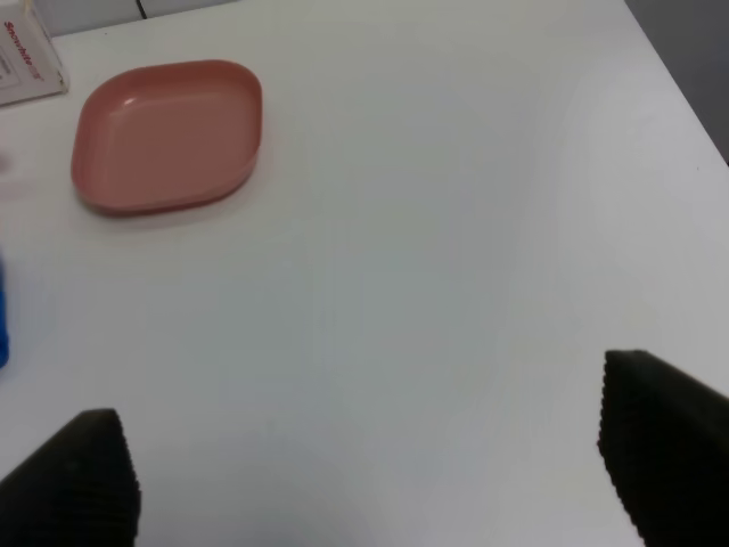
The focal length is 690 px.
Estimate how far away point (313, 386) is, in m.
0.388
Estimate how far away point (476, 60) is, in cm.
57.3
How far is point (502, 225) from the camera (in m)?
0.461
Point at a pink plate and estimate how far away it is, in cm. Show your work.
Pixel: (169, 136)
Edges: (73, 147), (262, 129)
Span in pixels = √((262 - 73)² + (147 - 129)²) = 190 px
Physical span ≈ 13.5 cm
Distance from the camera = focal length · physical span / span in pixels = 690 · 13.5 / 190 = 49.0 cm
